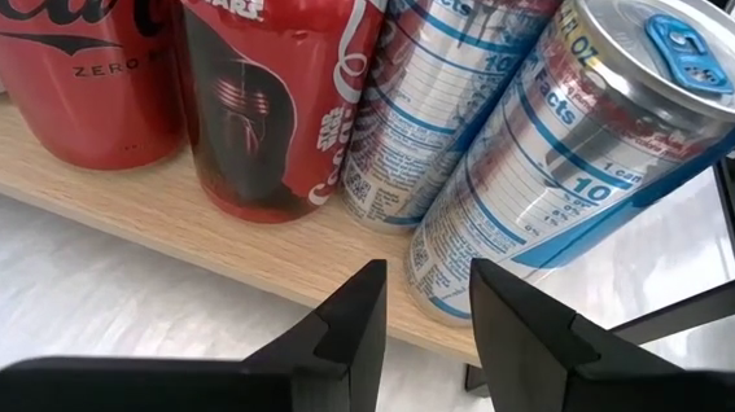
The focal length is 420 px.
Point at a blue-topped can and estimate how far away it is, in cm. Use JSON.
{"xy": [648, 84], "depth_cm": 8.4}
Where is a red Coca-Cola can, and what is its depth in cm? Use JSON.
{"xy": [69, 25], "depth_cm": 12.5}
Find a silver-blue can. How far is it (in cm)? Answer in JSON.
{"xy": [469, 14], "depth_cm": 10.9}
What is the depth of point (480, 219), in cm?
13.5
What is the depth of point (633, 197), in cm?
10.7
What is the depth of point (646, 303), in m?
0.283
